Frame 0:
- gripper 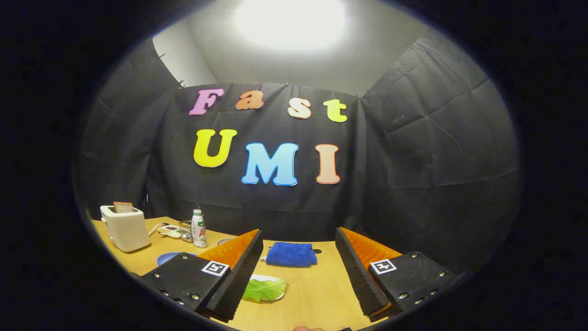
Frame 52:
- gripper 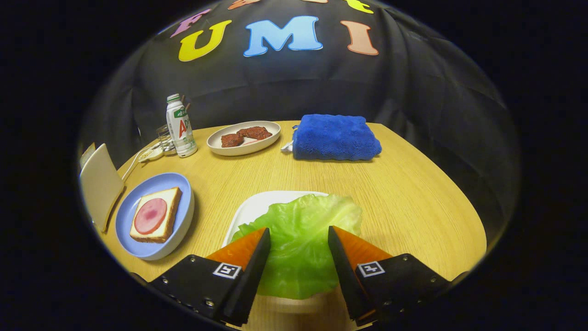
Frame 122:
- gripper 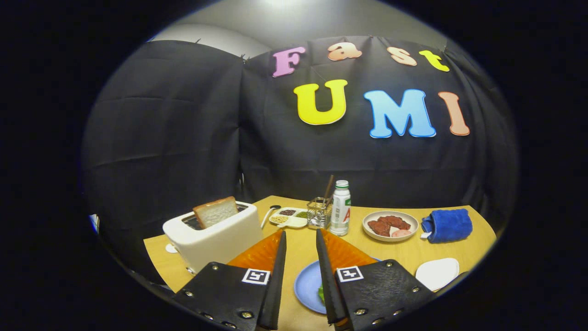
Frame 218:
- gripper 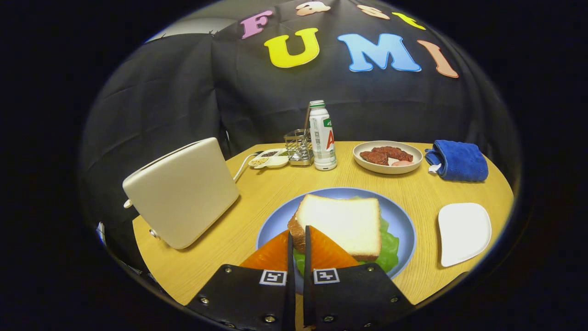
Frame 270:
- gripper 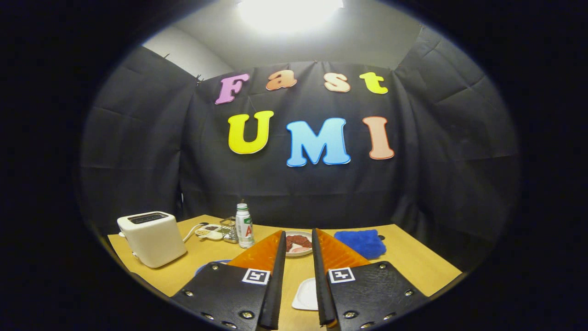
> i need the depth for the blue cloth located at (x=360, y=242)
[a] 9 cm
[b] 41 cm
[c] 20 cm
b
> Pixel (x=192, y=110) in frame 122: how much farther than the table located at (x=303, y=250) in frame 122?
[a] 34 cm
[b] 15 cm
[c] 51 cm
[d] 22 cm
a
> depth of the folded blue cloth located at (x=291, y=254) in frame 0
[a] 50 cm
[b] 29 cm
a
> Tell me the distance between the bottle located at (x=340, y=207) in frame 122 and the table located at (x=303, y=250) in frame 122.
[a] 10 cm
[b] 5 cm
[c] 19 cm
c
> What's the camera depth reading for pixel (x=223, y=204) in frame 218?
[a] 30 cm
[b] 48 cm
a
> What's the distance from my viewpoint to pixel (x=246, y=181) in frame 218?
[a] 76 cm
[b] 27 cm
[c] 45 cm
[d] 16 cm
c
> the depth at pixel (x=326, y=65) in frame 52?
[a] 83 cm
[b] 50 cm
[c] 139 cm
b
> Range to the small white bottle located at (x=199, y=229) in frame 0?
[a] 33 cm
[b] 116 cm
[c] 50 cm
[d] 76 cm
c
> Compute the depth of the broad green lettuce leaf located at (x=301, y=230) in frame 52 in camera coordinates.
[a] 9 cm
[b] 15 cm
b
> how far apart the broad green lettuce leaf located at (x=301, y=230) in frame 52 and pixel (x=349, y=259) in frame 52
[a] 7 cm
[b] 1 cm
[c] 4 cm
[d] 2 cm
a
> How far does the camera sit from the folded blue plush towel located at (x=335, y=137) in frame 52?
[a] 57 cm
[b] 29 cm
b
